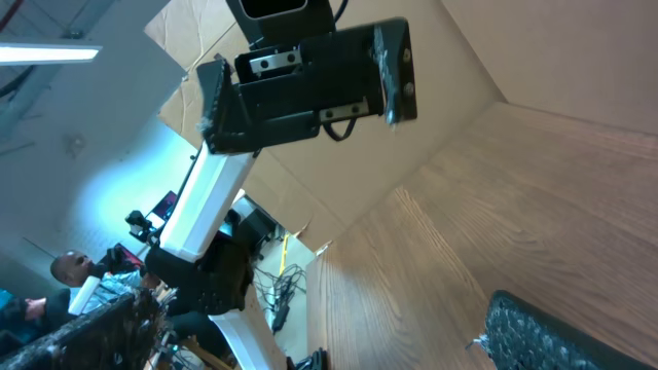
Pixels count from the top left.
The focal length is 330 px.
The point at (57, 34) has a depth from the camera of 127.4 in.
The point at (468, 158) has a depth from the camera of 34.5 in.
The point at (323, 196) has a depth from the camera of 42.1 in.
